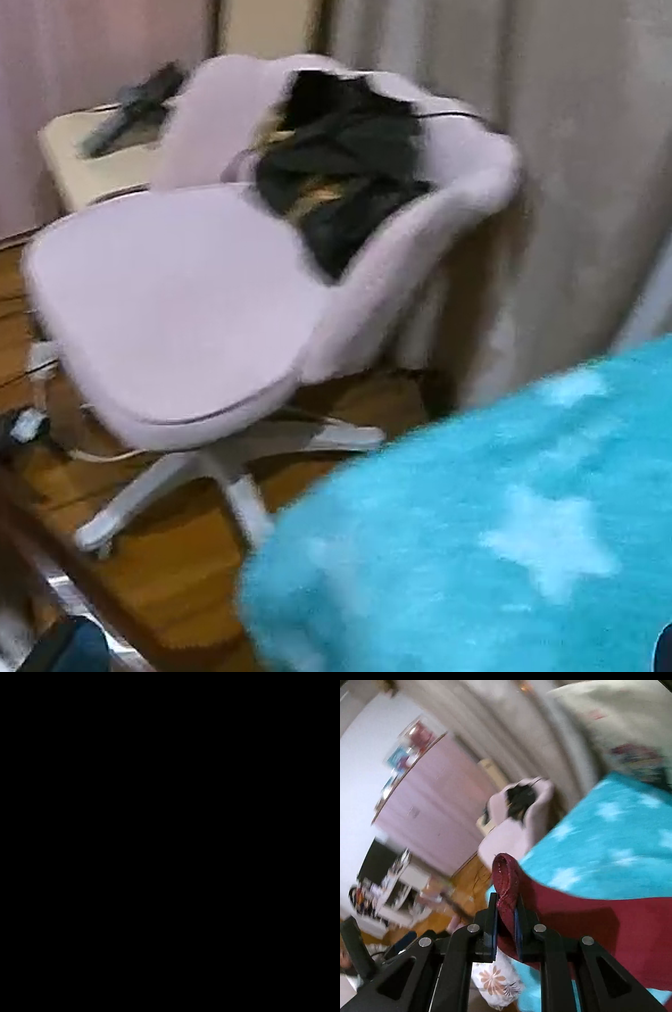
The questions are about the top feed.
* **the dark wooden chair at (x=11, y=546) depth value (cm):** 30.6
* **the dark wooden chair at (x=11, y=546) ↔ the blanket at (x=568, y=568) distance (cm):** 26.0
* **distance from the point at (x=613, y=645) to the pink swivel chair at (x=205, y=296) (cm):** 67.8
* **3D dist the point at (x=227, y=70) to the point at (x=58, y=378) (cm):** 69.6
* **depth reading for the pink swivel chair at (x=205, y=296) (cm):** 83.8
